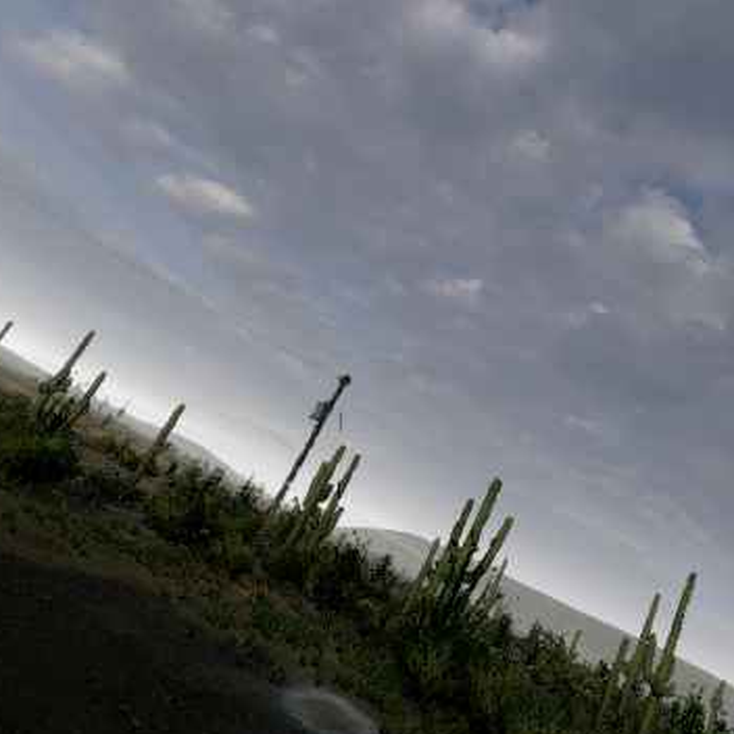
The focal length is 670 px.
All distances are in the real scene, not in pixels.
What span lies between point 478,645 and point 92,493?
22340 mm

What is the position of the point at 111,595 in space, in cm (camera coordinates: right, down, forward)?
(-503, 457, 1532)

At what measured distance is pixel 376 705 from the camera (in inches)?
691

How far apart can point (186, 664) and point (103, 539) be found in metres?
7.94

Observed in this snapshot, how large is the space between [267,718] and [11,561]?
556cm

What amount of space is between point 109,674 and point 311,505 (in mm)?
28030

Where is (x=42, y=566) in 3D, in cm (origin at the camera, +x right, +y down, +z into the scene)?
(-615, 378, 1479)

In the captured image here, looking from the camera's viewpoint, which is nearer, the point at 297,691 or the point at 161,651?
the point at 161,651

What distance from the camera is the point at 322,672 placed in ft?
54.6

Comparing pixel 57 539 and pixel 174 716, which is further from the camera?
pixel 57 539

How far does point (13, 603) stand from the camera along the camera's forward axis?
11.3 meters

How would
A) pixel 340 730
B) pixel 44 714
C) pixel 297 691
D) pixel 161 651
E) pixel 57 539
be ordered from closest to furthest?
pixel 44 714, pixel 161 651, pixel 340 730, pixel 297 691, pixel 57 539

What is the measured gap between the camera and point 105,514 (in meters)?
25.0

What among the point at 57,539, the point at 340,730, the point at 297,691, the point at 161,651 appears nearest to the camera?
the point at 161,651

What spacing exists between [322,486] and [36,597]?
26.5 metres

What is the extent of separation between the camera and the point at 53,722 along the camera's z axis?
8165mm

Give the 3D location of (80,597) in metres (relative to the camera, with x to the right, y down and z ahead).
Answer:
(-5.06, 4.11, 13.78)

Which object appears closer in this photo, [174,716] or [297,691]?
[174,716]

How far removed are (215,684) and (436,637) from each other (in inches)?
530

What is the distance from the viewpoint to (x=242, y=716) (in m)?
11.6

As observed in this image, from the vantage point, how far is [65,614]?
12.1 m

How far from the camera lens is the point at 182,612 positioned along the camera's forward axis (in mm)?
17117

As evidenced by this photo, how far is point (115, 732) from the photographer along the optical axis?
8666mm
